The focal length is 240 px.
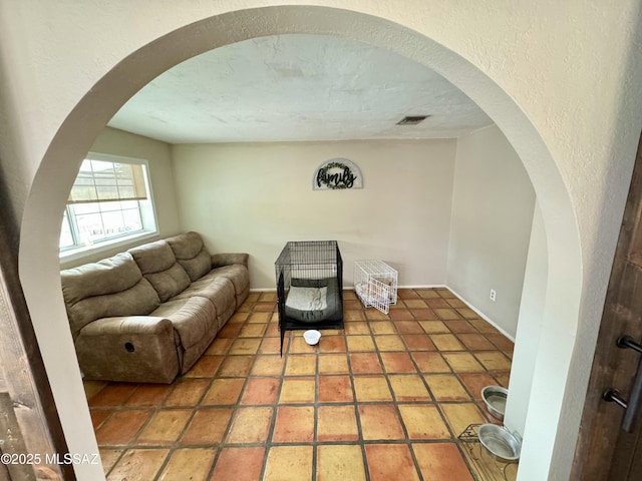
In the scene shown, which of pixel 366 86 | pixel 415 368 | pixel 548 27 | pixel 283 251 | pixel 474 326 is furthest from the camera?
pixel 283 251

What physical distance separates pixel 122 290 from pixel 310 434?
1.93 m

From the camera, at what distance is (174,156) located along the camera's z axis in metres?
3.29

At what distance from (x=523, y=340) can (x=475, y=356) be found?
0.90 m

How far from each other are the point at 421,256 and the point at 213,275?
2913mm

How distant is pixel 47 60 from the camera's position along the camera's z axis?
1.86ft

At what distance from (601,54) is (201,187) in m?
3.65

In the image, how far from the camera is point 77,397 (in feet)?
2.61

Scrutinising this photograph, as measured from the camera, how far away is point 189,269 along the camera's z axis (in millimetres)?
2994

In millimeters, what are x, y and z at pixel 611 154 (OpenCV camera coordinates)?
(745, -220, 619)

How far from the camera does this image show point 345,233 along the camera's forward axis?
3.52 metres

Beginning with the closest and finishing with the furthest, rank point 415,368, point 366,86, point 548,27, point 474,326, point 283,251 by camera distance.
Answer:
point 548,27 < point 366,86 < point 415,368 < point 474,326 < point 283,251

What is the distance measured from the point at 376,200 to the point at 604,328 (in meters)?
2.86

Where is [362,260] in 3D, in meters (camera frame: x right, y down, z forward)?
(0.62, 0.29, 3.59)

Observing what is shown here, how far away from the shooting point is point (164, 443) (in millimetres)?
1439

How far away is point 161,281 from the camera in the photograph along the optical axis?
2521mm

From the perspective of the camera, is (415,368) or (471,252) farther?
(471,252)

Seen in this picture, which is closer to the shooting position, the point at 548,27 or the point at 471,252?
the point at 548,27

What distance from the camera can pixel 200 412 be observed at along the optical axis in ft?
5.39

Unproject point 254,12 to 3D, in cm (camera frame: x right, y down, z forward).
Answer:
(-16, -54, 57)

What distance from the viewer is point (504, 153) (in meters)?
2.40

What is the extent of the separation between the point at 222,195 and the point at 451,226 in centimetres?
329

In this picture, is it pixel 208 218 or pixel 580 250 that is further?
pixel 208 218
